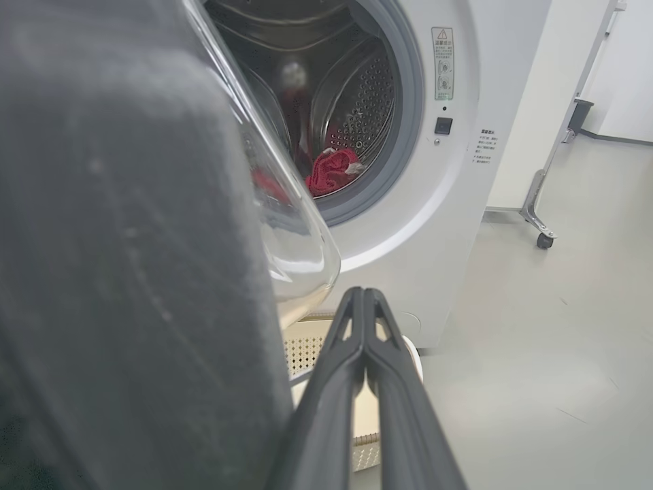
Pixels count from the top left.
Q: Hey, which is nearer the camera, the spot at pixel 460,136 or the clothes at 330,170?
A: spot at pixel 460,136
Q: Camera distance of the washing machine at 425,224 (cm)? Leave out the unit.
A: 49.0
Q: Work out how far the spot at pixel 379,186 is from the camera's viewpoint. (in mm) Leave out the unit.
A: 470
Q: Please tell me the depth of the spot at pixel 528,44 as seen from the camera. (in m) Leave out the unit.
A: 0.366
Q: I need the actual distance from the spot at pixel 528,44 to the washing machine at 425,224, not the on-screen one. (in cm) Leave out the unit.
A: 25.2
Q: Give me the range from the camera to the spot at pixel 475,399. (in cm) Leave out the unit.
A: 66.5
